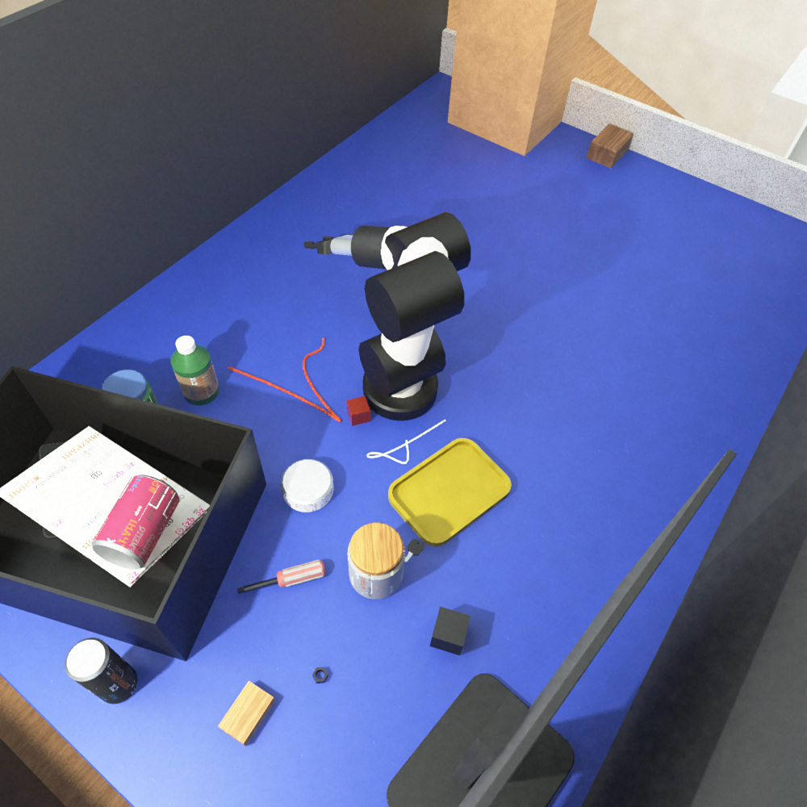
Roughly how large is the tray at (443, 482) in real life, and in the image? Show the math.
Real size ≈ 13.8 cm
Opposite edges: (426, 459), (473, 521)
Size in the image = √((473 − 426)² + (521 − 459)²) = 78 px
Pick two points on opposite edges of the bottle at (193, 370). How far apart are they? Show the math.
Real size ≈ 6.3 cm
Opposite edges: (176, 376), (212, 364)
Size in the image = √((212 − 176)² + (376 − 364)²) = 38 px
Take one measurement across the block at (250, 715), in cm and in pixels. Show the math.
Real size ≈ 4.5 cm
Opposite edges: (233, 704), (261, 722)
Size in the image = √((261 − 233)² + (722 − 704)²) = 33 px
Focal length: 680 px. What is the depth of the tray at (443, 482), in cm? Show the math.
Distance from the camera = focal length × real size / size in the image = 680 × 13.8 / 78 = 120.3 cm
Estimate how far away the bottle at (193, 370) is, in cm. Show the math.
Distance from the camera = focal length × real size / size in the image = 680 × 6.3 / 38 = 112.7 cm
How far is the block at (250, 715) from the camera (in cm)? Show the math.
Distance from the camera = focal length × real size / size in the image = 680 × 4.5 / 33 = 92.7 cm
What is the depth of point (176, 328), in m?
1.334
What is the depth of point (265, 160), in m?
1.513
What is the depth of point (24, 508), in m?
0.947
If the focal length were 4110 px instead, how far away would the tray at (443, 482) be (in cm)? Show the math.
Distance from the camera = focal length × real size / size in the image = 4110 × 13.8 / 78 = 727.2 cm
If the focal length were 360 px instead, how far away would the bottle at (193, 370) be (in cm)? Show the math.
Distance from the camera = focal length × real size / size in the image = 360 × 6.3 / 38 = 59.7 cm
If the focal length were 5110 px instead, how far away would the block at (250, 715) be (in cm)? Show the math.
Distance from the camera = focal length × real size / size in the image = 5110 × 4.5 / 33 = 696.8 cm
